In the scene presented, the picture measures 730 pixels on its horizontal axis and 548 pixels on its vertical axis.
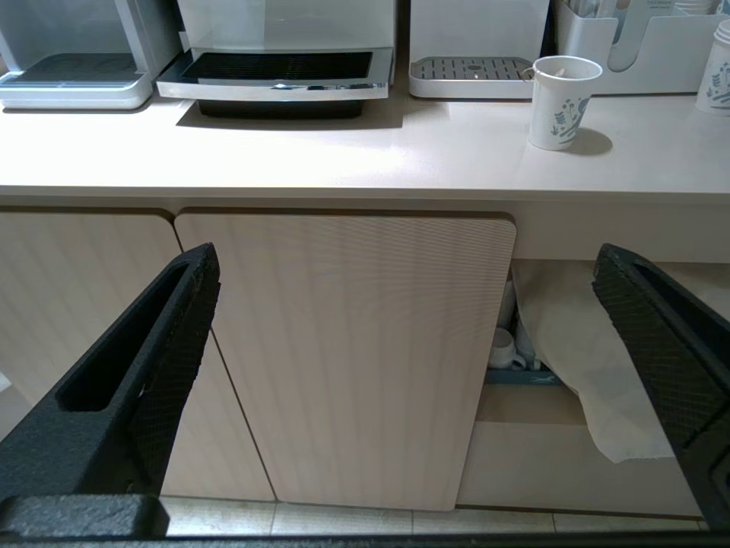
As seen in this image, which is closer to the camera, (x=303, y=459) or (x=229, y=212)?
(x=229, y=212)

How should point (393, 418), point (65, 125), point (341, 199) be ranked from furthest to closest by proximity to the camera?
point (393, 418), point (65, 125), point (341, 199)

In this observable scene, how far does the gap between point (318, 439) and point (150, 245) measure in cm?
49.7

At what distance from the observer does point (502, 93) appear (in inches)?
27.61

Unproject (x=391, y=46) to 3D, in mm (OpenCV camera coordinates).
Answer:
(38, -322, 704)

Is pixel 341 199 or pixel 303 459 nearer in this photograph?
pixel 341 199

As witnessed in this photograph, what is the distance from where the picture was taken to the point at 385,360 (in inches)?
29.63

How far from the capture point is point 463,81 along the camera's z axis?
0.696 metres

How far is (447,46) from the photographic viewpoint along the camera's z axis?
0.739 meters

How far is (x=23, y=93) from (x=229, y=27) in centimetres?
31.4

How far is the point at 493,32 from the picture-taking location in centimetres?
72.4

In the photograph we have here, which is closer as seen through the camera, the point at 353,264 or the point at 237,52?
the point at 353,264

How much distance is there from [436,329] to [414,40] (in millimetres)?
426

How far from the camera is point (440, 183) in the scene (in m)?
0.557

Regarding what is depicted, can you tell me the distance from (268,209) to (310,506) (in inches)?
33.79

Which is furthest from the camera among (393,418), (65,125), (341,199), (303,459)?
(303,459)

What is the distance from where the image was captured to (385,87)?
24.45 inches

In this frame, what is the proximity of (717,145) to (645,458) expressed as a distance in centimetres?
60.8

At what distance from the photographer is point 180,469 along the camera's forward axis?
3.502 feet

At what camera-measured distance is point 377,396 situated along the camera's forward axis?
81.8 centimetres

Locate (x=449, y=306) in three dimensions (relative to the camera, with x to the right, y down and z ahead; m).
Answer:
(0.112, 0.042, 0.663)

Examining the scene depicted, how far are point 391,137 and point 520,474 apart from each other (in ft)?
2.449

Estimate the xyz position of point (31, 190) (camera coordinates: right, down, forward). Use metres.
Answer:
(-0.397, -0.099, 0.591)
